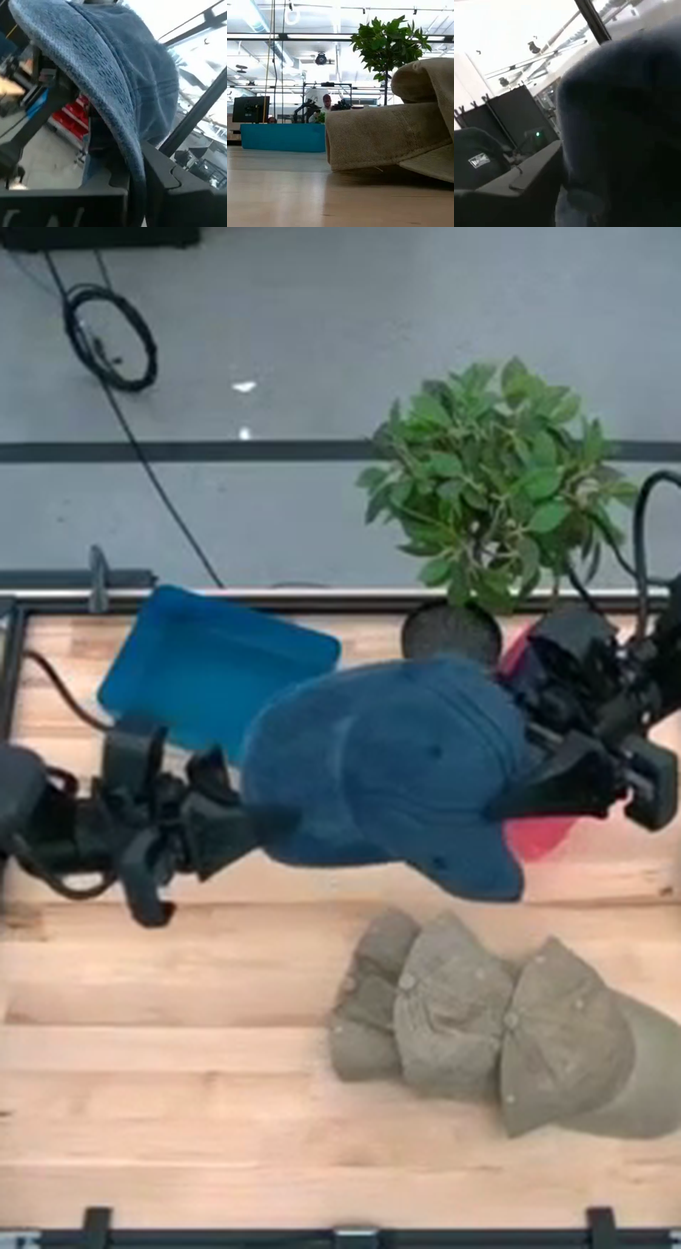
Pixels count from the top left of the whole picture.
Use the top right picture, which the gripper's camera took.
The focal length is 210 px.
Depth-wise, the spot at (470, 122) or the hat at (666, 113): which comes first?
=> the hat at (666, 113)
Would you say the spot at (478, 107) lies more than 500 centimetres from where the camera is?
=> no
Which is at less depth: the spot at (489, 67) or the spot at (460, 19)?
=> the spot at (460, 19)
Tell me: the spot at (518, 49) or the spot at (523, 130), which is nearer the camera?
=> the spot at (523, 130)
